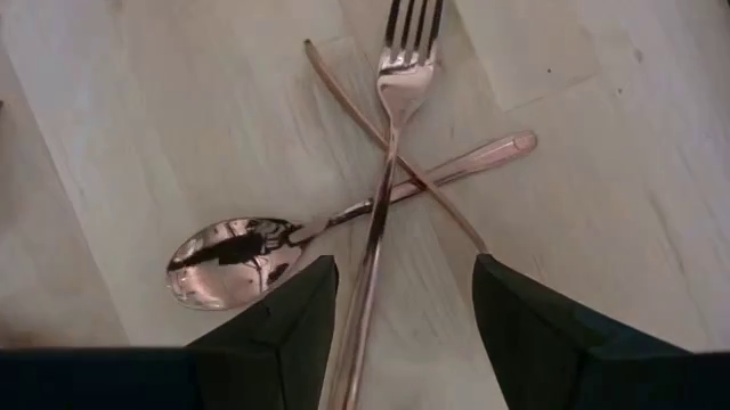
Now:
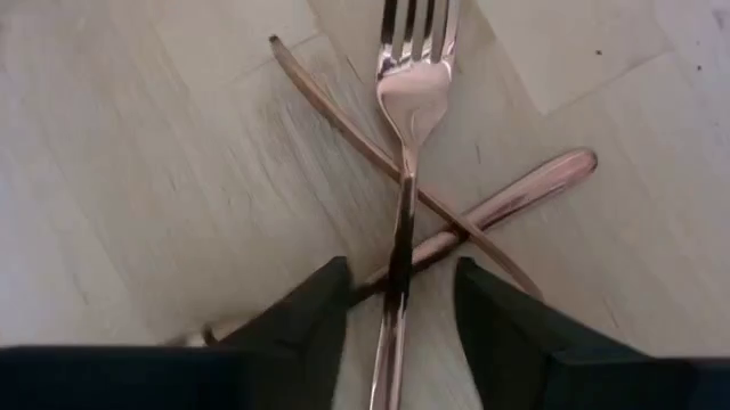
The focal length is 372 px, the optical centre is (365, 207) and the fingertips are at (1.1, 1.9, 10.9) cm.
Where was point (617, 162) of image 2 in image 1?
[551, 146]
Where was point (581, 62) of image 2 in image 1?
[535, 75]
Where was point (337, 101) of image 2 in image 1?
[349, 89]
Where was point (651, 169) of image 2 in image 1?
[576, 155]
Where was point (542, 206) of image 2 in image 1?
[488, 171]
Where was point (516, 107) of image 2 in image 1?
[483, 103]
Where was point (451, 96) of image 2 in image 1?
[432, 90]
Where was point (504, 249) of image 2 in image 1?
[454, 200]
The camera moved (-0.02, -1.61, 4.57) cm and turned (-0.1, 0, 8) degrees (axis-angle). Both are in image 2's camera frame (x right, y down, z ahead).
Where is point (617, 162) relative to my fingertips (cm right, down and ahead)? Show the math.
Match in image 1: (551, 146)
Lens distortion: small
Corrected for the turn = (551, 146) rotated by (0.1, 0, -8) degrees = (541, 120)
Parallax in x = 541 - 617 = -76 px
Pixels from centre = 541 - 365 = 176 px
Depth = (focal length * move right - pixels from centre * move ahead) / parallax = (372 * (-0.02) - 176 * 4.57) / (-76) = (-7.44 - 804.32) / (-76) = -811.76 / (-76) = 10.7 cm
Right of the camera = (x - centre x) * depth / focal length = (617 - 365) * 10.7 / 372 = 7.2 cm
Down from the camera = (y - centre y) * depth / focal length = (162 - 207) * 10.7 / 372 = -1.3 cm
Offset = (right, down, depth) - fingertips = (7.2, -1.3, 10.7) - (1.1, 1.9, 10.9) = (6.1, -3.2, -0.2) cm
Would closing now pinch that exact spot? no
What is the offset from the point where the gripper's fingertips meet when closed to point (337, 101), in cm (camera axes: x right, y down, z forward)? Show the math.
Match in image 1: (349, 89)
Lens distortion: small
Corrected for the turn = (349, 89) rotated by (0.1, 0, -8) degrees = (333, 92)
Parallax in y = 92 - 101 = -9 px, too small to triangulate
Depth by eye ~ 11.6 cm
Right of the camera = (x - centre x) * depth / focal length = (337 - 365) * 11.6 / 372 = -0.9 cm
Down from the camera = (y - centre y) * depth / focal length = (101 - 207) * 11.6 / 372 = -3.3 cm
Offset = (right, down, depth) - fingertips = (-0.9, -3.3, 11.6) - (1.1, 1.9, 10.9) = (-2.0, -5.2, 0.7) cm
Would closing now pinch that exact spot? no
